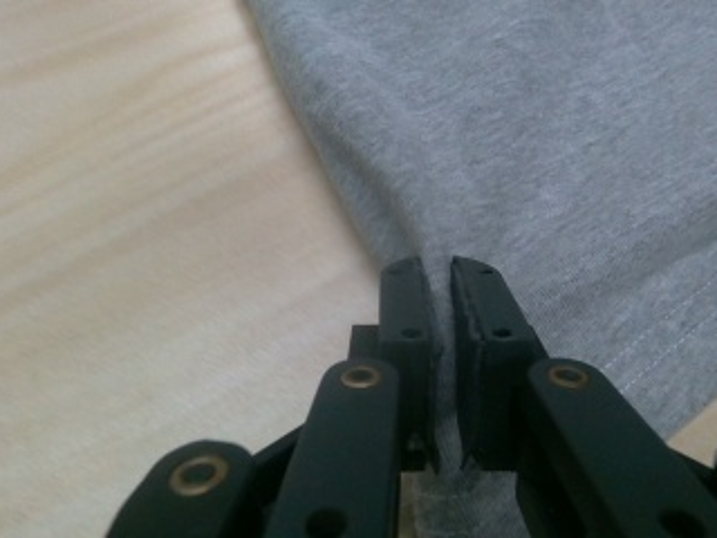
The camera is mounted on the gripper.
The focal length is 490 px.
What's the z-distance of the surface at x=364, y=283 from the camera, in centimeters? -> Roughly 11.8 cm from the viewpoint.
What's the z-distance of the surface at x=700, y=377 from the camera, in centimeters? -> Roughly 9.2 cm from the viewpoint.
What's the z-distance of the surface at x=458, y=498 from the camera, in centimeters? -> Roughly 8.3 cm from the viewpoint.
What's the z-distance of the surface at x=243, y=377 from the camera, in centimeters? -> Roughly 11.5 cm from the viewpoint.
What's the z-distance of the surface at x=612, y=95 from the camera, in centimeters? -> Roughly 13.9 cm from the viewpoint.
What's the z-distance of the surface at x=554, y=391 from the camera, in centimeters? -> Roughly 6.5 cm from the viewpoint.
